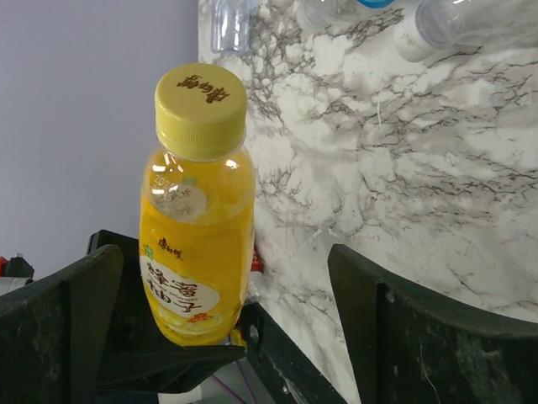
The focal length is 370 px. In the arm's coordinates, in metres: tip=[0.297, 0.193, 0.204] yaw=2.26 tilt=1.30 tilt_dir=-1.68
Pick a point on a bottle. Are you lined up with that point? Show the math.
Bottle: pixel (199, 220)
Spot straight below the gripper: (517, 219)
Gap right in the image ≈ -0.009 m
Gap up in the image ≈ 0.011 m
Image right, in the arm's axes = (cos(yaw), sin(yaw)) = (cos(2.26), sin(2.26)) = (-0.636, 0.772)
Image up, in the arm's axes = (-sin(yaw), cos(yaw)) = (-0.772, -0.636)
Move = gap right × image right + gap up × image up = -0.009 × (-0.636, 0.772) + 0.011 × (-0.772, -0.636) = (-0.003, -0.014) m
Goal = tip + move = (0.297, 0.193) + (-0.003, -0.014) = (0.294, 0.179) m
Length of the move = √((-0.003)² + (-0.014)²) = 0.014 m
Lined up (within 0.02 m)? 0.014 < 0.02, so yes
